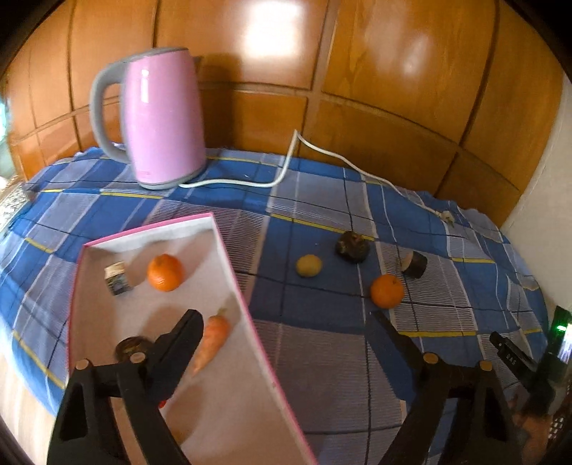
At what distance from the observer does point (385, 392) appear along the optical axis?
0.546ft

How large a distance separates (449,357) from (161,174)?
0.51m

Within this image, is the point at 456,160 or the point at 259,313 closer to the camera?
the point at 259,313

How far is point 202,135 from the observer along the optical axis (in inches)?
13.20

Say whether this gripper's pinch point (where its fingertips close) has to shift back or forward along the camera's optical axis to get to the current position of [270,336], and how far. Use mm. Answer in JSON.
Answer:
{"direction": "forward", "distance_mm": 67}

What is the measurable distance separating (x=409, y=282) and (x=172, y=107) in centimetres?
43.5

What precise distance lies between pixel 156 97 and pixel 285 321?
347 mm

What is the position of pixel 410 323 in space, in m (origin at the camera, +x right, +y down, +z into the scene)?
(0.158, 0.093, 0.230)

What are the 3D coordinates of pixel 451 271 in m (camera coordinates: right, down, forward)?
(0.296, 0.040, 0.305)

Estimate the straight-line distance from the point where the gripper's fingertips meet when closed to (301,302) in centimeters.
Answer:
10.6

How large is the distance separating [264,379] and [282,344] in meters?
0.04

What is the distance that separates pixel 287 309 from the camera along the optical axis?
0.22 meters

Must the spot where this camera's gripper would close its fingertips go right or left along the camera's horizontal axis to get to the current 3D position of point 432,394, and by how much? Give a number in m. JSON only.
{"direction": "right", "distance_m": 0.048}

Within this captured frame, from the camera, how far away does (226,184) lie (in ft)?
1.15

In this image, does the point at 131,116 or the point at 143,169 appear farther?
the point at 143,169

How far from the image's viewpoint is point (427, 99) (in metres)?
0.32

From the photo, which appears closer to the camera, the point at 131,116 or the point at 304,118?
the point at 131,116

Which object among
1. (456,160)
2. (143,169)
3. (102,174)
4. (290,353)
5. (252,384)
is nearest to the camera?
(252,384)

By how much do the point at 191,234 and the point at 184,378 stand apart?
174mm

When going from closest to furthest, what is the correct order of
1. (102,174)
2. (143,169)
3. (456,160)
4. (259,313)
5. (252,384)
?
1. (252,384)
2. (259,313)
3. (143,169)
4. (102,174)
5. (456,160)

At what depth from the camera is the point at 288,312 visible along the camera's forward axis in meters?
0.22

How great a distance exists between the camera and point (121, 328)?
168 mm

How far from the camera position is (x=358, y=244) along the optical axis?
277 millimetres

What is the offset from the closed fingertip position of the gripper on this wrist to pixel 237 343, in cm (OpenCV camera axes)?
(-4.3, 5.1, 5.4)

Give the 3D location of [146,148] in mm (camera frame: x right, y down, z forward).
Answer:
(-219, -160, 271)

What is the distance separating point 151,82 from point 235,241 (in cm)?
27.2

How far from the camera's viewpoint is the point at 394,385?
0.221 ft
